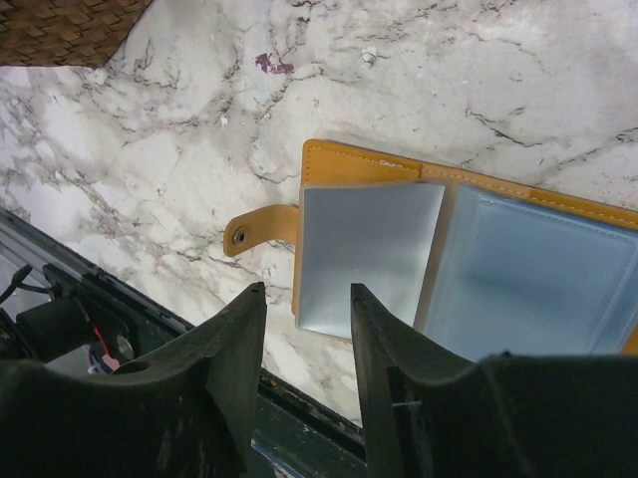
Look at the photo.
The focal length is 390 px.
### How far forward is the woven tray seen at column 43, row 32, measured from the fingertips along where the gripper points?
Something like 15.3 centimeters.

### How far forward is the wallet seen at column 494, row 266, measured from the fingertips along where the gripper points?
Something like 1.1 centimeters.

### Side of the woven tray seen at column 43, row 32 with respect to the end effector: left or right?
Left.

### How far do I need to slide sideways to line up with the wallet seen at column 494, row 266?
Maybe 7.4 centimeters to the right.

